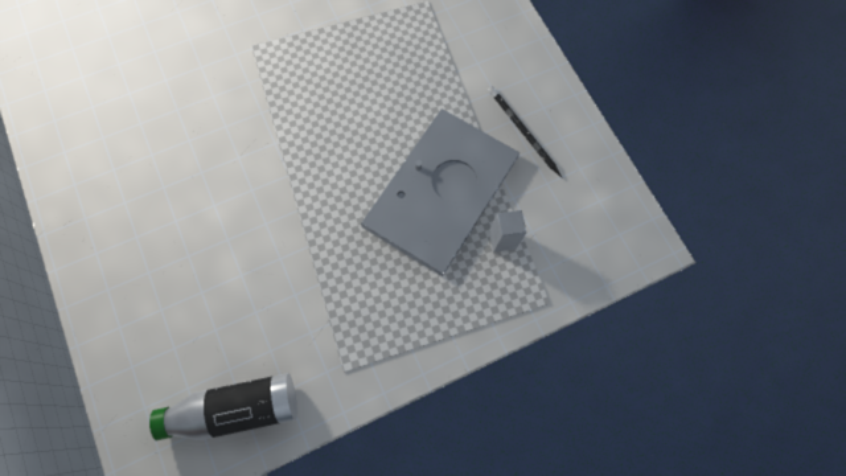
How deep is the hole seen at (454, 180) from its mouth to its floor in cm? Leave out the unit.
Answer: 0.5
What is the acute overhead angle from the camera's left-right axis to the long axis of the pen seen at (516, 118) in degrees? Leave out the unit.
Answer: 56
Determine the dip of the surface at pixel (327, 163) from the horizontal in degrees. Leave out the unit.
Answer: 0
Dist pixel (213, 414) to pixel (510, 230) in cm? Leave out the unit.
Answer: 34.4
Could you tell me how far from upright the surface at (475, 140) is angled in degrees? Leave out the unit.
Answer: 90
